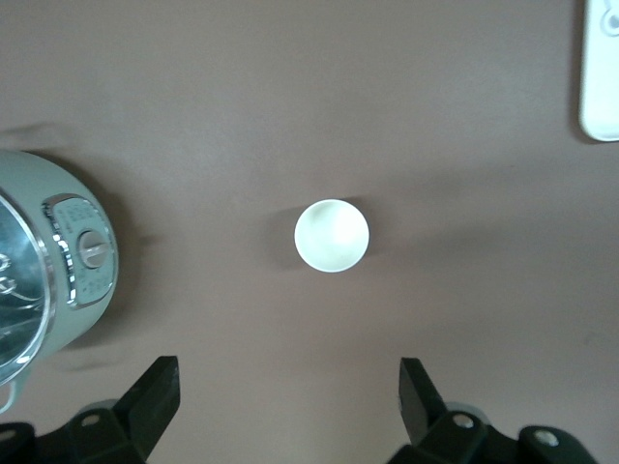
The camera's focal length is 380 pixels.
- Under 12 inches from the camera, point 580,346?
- No.
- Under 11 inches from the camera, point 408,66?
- No.
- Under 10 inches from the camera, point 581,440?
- No.
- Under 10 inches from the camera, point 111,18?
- No.
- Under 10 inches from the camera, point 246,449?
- No.
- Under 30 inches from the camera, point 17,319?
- Yes.
